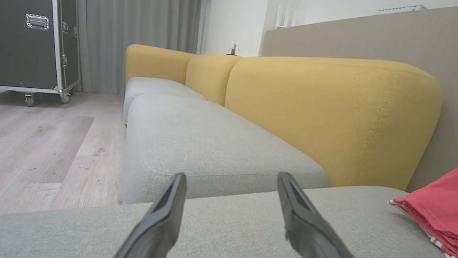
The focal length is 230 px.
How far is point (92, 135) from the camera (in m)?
1.559
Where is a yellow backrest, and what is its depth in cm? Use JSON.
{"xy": [351, 108], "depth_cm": 69.4}
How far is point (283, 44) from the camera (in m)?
1.521
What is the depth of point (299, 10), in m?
1.733
